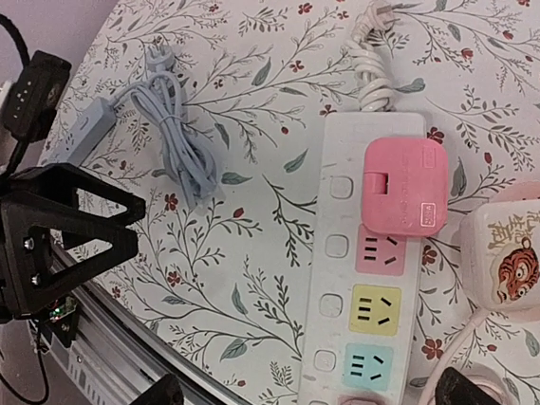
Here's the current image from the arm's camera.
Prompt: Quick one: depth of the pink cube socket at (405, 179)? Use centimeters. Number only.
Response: 20.0

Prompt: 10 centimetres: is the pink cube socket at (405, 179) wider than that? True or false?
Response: False.

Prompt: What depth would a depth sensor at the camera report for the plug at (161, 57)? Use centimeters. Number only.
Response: 32.6

